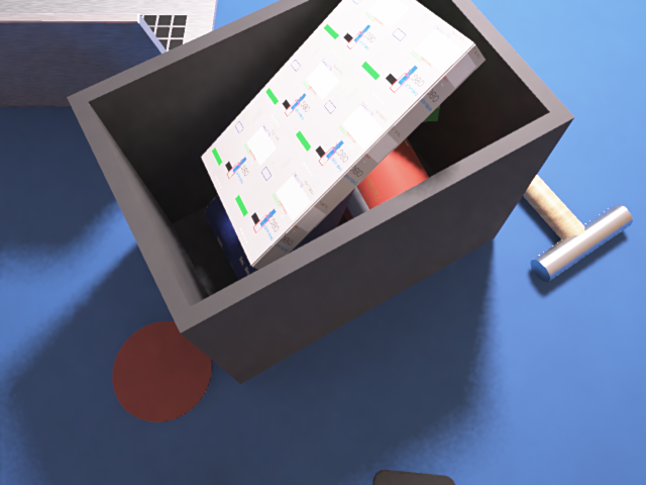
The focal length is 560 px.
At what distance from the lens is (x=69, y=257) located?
598 mm

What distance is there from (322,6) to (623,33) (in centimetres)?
44.3

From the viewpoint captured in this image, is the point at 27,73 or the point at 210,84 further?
the point at 27,73

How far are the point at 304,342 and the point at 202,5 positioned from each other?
45.0 centimetres

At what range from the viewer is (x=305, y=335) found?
0.52 m

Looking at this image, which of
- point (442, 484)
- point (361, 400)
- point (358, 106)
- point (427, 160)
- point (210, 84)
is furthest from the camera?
point (427, 160)

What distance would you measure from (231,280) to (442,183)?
0.28m

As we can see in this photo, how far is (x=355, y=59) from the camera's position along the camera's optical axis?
39.7 cm

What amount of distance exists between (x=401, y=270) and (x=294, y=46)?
0.694 feet

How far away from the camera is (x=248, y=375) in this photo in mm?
530

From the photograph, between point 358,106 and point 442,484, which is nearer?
point 358,106

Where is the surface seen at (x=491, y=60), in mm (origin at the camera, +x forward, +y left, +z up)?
(422, -126, 137)

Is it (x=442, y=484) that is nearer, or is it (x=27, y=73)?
(x=442, y=484)

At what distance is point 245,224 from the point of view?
40.4 centimetres

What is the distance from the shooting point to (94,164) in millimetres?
640

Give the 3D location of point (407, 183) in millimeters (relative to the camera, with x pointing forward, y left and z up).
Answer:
(483, -73, 51)

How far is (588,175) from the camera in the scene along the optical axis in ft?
2.02

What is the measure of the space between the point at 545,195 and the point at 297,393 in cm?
32.2

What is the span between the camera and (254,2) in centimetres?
72.3

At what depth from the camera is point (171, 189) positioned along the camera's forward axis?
1.807ft

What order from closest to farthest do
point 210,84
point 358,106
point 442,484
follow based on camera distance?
point 358,106, point 210,84, point 442,484

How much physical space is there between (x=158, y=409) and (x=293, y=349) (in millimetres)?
139

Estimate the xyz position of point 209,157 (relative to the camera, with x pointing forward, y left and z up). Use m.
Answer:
(0.465, 0.094, 0.071)
